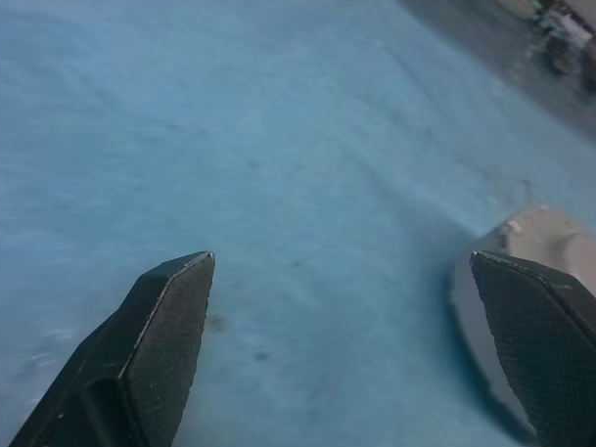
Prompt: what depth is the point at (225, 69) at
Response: 0.190m

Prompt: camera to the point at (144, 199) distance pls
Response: 0.128m

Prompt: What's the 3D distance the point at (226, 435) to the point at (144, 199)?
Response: 0.077m

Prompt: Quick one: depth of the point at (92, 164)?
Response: 0.127m

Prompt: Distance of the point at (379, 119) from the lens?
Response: 0.230m

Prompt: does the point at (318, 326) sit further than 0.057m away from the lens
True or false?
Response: true

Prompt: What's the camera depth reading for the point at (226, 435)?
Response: 0.100m

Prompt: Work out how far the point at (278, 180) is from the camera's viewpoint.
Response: 0.161m

